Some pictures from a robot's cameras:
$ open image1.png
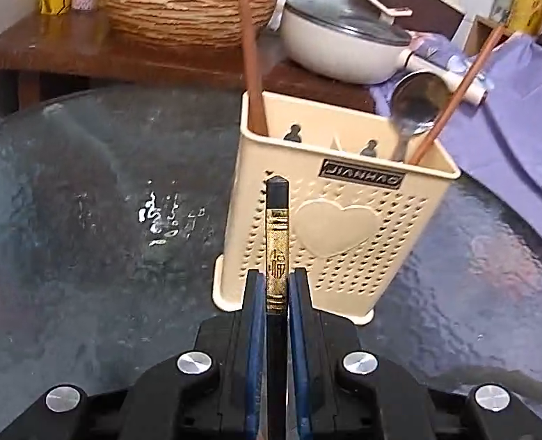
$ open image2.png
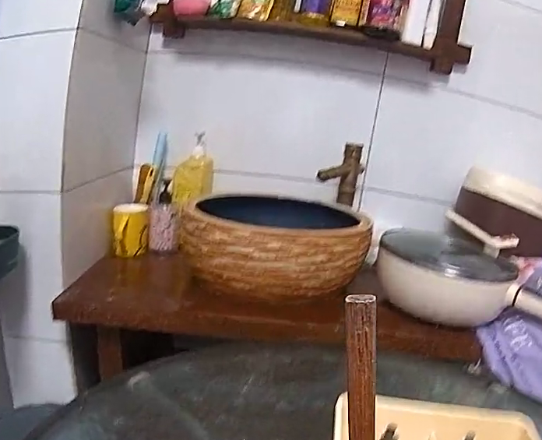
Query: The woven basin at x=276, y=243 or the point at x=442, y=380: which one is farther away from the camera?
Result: The woven basin at x=276, y=243.
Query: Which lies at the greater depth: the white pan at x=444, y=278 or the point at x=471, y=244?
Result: The point at x=471, y=244.
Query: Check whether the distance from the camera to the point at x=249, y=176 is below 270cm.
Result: Yes.
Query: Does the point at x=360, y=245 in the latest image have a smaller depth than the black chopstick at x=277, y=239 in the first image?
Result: No.
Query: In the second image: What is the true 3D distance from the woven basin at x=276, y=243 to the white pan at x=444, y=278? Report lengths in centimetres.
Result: 29.3cm.
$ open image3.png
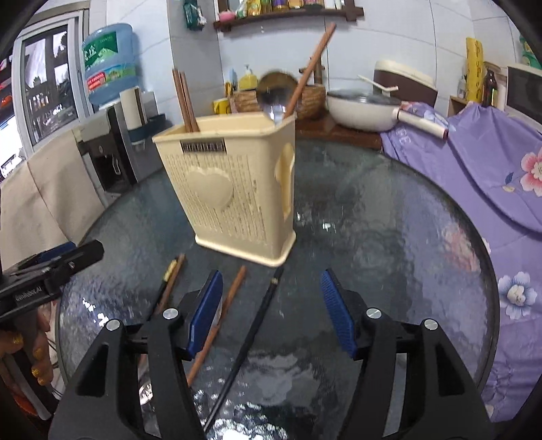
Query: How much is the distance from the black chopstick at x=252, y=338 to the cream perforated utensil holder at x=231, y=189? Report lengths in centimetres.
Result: 14.2cm.
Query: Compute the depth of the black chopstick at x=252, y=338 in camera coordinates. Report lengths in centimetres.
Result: 17.4cm.
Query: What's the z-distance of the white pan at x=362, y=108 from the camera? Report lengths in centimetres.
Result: 54.5cm.
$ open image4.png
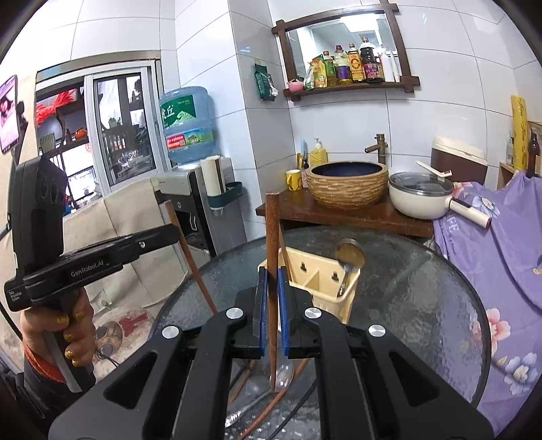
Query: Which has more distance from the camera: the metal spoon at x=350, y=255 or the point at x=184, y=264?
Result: The point at x=184, y=264.
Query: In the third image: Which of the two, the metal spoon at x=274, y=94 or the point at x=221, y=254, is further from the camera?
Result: The point at x=221, y=254.
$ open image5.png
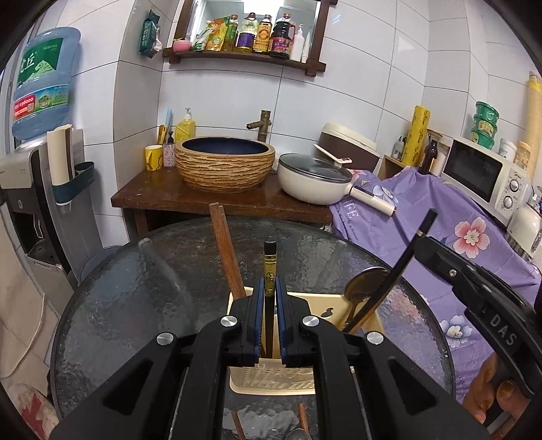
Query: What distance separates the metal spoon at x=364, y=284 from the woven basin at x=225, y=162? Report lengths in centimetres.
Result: 54.1cm.
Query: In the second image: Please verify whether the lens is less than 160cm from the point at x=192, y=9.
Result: Yes.
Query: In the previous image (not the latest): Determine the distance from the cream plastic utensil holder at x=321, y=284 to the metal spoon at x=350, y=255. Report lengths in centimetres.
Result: 9.5cm.
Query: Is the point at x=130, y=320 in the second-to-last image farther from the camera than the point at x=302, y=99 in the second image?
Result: No.
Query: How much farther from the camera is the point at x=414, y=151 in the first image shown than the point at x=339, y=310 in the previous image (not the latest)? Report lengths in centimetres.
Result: 6.1cm.
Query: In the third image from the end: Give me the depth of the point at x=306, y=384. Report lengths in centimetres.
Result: 13.4cm.
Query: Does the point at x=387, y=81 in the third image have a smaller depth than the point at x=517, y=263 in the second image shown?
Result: Yes.
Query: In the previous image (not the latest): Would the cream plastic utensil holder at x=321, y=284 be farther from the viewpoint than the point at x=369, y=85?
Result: No.
